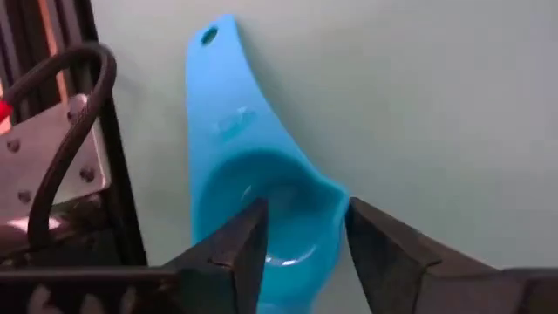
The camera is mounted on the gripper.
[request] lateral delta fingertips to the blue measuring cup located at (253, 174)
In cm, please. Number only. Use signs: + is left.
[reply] 2.2
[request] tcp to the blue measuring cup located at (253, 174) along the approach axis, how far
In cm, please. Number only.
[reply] 1.7
